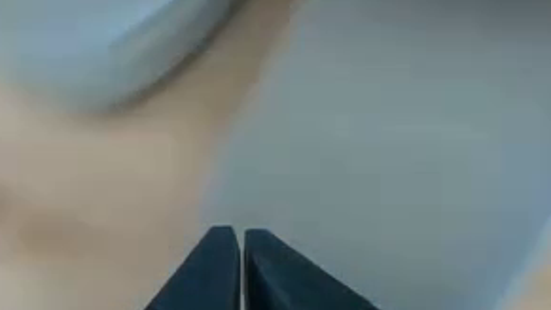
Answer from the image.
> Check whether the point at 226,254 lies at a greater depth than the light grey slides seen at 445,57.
no
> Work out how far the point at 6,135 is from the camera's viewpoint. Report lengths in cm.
roughly 18.3 cm
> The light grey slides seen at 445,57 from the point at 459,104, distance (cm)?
roughly 1.3 cm
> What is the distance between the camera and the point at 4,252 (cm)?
roughly 17.0 cm
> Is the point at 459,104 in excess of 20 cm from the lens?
no
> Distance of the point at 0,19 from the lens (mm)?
roughly 175 mm
